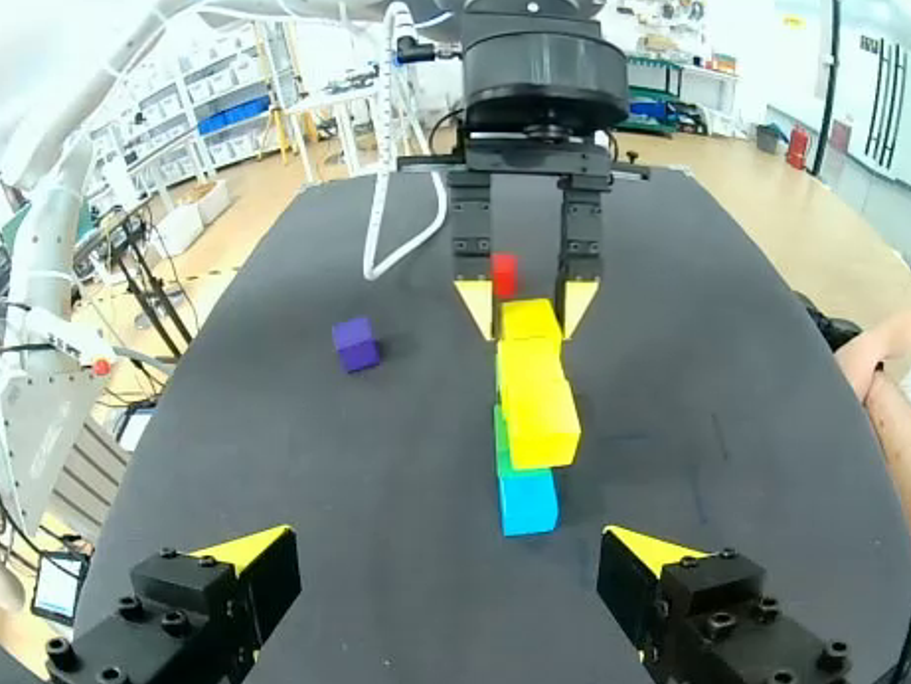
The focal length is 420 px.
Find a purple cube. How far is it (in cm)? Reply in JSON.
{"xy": [352, 337], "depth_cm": 32.2}
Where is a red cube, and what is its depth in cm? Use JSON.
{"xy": [504, 281], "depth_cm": 37.1}
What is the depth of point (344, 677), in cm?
18.5
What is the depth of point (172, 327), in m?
1.65
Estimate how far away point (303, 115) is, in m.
3.09
